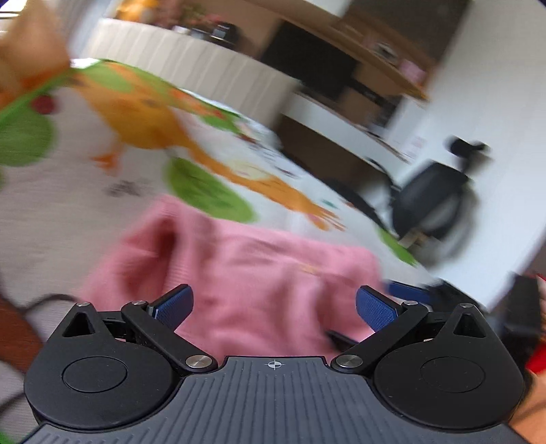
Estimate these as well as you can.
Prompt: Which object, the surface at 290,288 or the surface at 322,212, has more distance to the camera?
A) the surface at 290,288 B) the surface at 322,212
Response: B)

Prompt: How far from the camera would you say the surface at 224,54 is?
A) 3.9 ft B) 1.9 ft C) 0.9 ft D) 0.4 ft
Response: A)

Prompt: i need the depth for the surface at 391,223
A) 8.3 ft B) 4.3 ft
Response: B)

